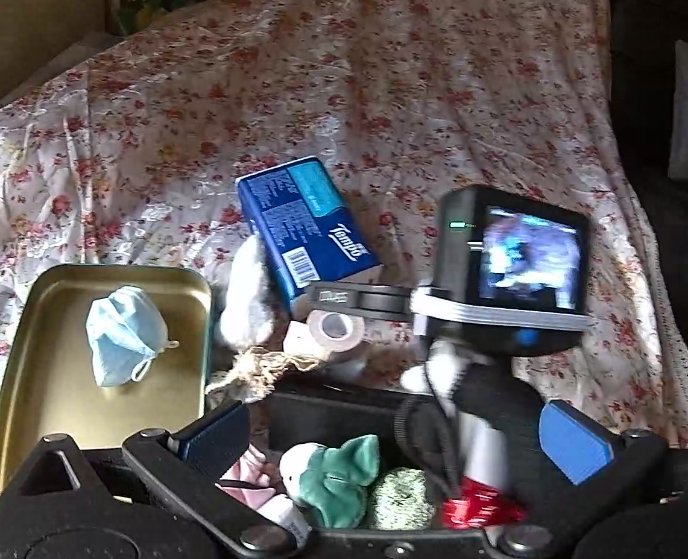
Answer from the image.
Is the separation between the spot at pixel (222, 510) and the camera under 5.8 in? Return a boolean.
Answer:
true
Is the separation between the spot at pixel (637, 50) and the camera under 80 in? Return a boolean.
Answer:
true
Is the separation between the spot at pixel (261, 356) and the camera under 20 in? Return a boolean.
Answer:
true
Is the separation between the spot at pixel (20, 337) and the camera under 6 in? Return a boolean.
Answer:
false
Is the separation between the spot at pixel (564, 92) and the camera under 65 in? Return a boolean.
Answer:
true
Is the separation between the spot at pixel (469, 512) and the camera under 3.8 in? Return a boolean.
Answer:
false
